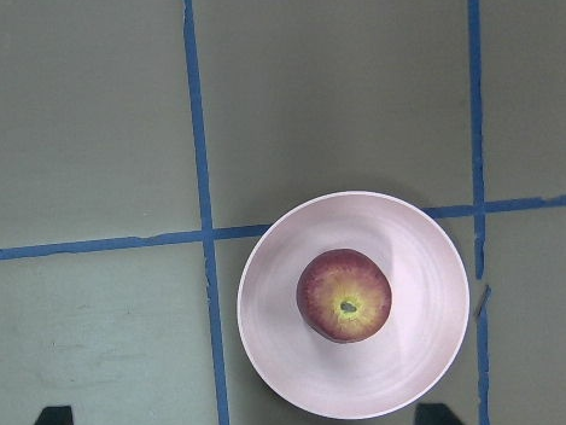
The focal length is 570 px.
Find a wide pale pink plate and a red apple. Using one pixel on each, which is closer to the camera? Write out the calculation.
Wide pale pink plate: at (408, 344), depth: about 50.8 cm
Red apple: at (343, 295), depth: about 43.8 cm
Compare the depths: 43.8 < 50.8
Closer: red apple
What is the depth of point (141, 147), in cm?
49.9
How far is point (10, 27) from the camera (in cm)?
48.8
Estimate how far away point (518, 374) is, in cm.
51.5
